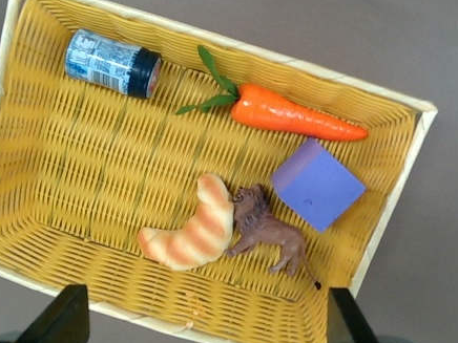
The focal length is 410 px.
Operator: from the fingertips, is the striped croissant-shaped toy at 195,245 under 40 cm away
Reply YES or NO.
Robot: YES
